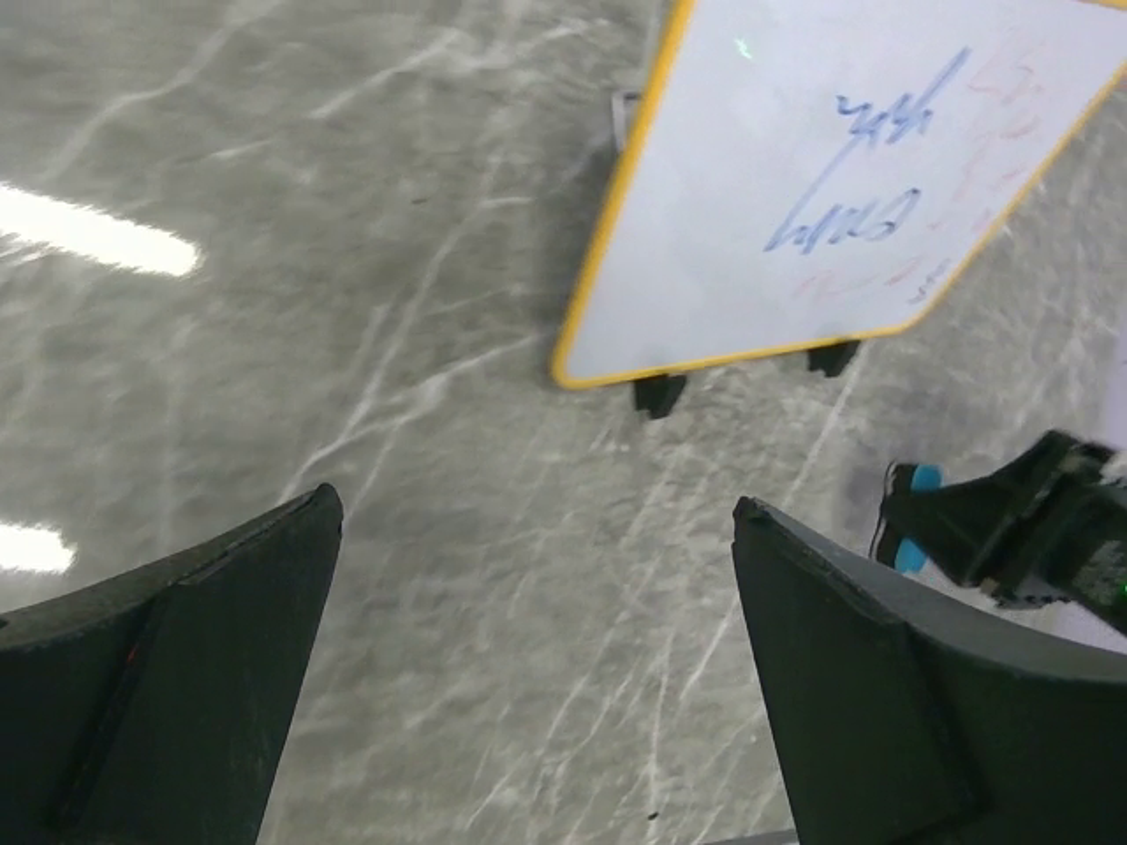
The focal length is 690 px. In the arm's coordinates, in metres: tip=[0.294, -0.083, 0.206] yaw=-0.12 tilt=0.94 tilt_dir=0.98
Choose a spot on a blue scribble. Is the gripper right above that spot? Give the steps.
Blue scribble: at (874, 220)
Where the gripper would land: (326, 436)
Gap right in the image ~ 0.261 m
Gap up in the image ~ 0.111 m
Image right, in the arm's axes = (cos(yaw), sin(yaw)) = (cos(-0.12), sin(-0.12)) = (0.993, -0.120)
Image up, in the arm's axes = (-sin(yaw), cos(yaw)) = (0.120, 0.993)
Move = gap right * image right + gap up * image up = 0.261 * (0.993, -0.120) + 0.111 * (0.120, 0.993) = (0.272, 0.079) m
Target = tip + move = (0.294, -0.083) + (0.272, 0.079) = (0.566, -0.004) m
Distance to move = sqrt(0.272**2 + 0.079**2) = 0.283 m
Lined up (within 0.02 m)? 0.283 >= 0.02, so no
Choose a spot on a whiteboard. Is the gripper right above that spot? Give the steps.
Whiteboard: at (828, 154)
Where the gripper would land: (326, 436)
Gap right in the image ~ 0.192 m
Gap up in the image ~ 0.128 m
Image right, in the arm's axes = (cos(yaw), sin(yaw)) = (cos(-0.12), sin(-0.12)) = (0.993, -0.120)
Image up, in the arm's axes = (-sin(yaw), cos(yaw)) = (0.120, 0.993)
Move = gap right * image right + gap up * image up = 0.192 * (0.993, -0.120) + 0.128 * (0.120, 0.993) = (0.206, 0.104) m
Target = tip + move = (0.294, -0.083) + (0.206, 0.104) = (0.500, 0.021) m
Distance to move = sqrt(0.206**2 + 0.104**2) = 0.231 m
Lined up (within 0.02 m)? 0.231 >= 0.02, so no
